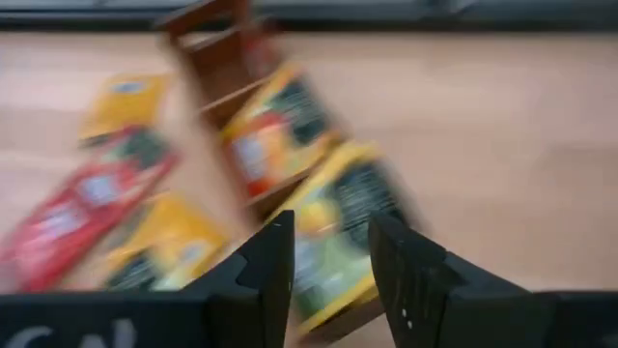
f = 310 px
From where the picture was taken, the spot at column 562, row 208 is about 196 mm away.
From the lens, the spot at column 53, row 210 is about 246 mm away.
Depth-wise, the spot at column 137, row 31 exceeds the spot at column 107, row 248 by 99 mm.
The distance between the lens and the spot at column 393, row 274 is 88 mm.
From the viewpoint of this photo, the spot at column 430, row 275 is 67 mm away.
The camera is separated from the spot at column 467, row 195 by 208 mm.
